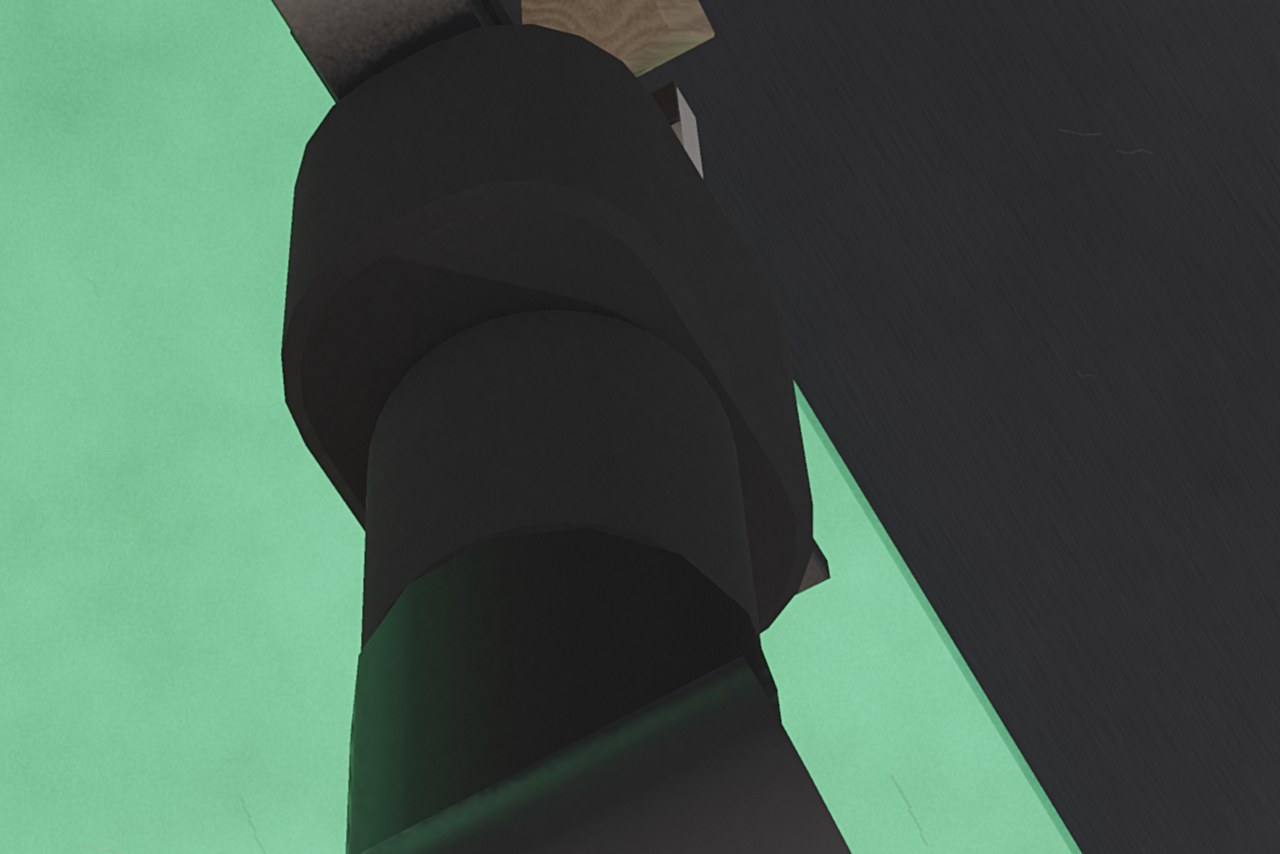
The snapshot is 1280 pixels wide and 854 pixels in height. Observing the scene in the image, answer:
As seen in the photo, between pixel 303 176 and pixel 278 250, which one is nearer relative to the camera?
pixel 303 176

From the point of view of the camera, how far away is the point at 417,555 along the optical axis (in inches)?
17.55

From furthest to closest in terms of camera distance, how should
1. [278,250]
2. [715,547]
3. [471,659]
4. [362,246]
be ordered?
[278,250], [362,246], [715,547], [471,659]

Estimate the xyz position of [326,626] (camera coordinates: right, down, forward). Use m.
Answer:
(-0.068, 0.044, 0.864)

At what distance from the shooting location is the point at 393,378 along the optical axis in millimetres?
491

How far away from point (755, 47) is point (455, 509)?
127.8cm

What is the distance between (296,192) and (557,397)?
78 mm

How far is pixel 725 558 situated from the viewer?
0.451 metres

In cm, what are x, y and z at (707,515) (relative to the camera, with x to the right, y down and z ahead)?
(0.8, 1.0, 45.6)

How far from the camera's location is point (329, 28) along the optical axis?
1.724 feet

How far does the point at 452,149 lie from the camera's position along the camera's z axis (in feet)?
1.618

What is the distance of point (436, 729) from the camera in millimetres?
409

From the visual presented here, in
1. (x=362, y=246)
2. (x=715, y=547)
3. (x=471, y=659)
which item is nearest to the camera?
(x=471, y=659)

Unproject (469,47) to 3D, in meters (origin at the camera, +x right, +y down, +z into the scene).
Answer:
(-0.022, -0.050, 0.519)

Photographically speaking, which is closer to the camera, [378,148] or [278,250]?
[378,148]

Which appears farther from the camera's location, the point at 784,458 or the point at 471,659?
the point at 784,458

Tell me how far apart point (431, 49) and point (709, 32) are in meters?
0.130

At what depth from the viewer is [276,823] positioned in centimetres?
86.2

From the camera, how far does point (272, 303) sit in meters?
0.869

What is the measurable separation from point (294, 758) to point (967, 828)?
0.147 m

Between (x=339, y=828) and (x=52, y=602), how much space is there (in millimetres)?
80

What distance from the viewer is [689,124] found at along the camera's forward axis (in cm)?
64.0

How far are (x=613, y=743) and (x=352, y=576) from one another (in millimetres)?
488
